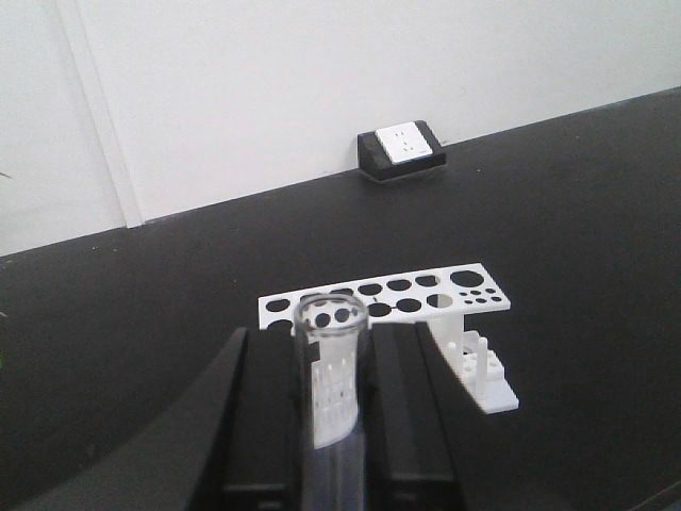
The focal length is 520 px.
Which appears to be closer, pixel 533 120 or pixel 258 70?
pixel 258 70

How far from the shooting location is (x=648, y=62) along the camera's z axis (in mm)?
1237

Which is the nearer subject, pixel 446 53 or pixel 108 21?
pixel 108 21

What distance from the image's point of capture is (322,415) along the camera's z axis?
10.4 centimetres

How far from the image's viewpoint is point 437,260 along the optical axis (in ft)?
2.338

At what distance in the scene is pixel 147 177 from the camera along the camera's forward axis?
34.94 inches

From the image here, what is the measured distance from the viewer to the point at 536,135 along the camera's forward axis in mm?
1100

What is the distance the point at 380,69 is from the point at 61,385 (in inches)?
28.75

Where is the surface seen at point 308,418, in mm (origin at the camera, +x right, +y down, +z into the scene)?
(-4, 35, 100)

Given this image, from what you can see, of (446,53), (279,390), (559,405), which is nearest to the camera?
(279,390)

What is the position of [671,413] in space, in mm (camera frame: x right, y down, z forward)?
(296, 157, 455)

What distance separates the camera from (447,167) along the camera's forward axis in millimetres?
997

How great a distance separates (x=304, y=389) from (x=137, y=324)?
23.50 inches

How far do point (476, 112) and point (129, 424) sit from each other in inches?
35.10

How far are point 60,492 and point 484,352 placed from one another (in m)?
0.478

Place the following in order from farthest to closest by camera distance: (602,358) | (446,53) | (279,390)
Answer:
(446,53)
(602,358)
(279,390)

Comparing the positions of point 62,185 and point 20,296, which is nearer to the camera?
point 20,296

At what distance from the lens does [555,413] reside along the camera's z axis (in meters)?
0.468

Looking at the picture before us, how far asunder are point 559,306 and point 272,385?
0.572 metres

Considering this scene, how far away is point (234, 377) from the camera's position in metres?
0.097

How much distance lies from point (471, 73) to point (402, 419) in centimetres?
106.8

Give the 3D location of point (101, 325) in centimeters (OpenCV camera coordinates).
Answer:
(-28.2, 11.6, 65.4)

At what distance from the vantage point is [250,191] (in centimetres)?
97.3
